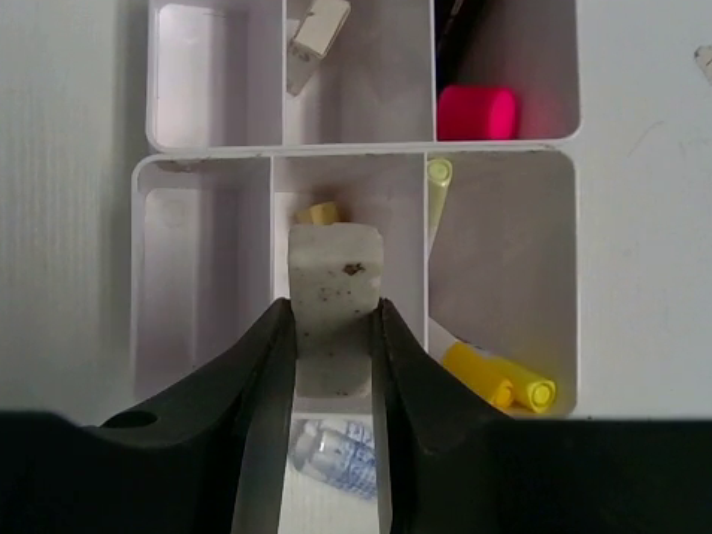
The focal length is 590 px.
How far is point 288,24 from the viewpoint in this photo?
272mm

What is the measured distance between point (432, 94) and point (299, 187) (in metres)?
0.087

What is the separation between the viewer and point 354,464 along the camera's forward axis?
28.7cm

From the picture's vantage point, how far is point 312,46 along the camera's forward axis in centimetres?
25.2

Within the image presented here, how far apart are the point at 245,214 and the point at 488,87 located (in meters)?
0.123

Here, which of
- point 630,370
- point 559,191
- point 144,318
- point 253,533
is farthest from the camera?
point 630,370

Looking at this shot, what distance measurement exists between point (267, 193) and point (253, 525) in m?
0.141

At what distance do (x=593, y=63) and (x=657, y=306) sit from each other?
0.166 metres

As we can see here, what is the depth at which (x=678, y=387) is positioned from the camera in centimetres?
38.8

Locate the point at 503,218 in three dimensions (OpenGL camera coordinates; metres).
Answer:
(0.058, 0.019, -0.227)

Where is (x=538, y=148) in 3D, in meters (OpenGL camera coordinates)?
(0.063, 0.041, -0.200)

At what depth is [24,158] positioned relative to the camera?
0.878ft

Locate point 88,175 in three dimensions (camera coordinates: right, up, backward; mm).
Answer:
(-127, 44, -276)

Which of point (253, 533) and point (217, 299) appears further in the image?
point (217, 299)

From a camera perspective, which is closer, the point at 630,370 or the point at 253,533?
the point at 253,533

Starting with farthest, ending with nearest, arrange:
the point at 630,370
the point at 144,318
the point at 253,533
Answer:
1. the point at 630,370
2. the point at 144,318
3. the point at 253,533

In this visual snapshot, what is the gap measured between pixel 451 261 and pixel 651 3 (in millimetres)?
276

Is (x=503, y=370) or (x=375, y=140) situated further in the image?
(x=375, y=140)

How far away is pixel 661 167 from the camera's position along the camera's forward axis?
1.279 ft

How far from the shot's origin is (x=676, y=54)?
0.398 metres

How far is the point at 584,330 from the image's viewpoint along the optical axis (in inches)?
14.36

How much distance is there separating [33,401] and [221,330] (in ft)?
0.292

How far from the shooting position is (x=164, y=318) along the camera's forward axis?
280 mm
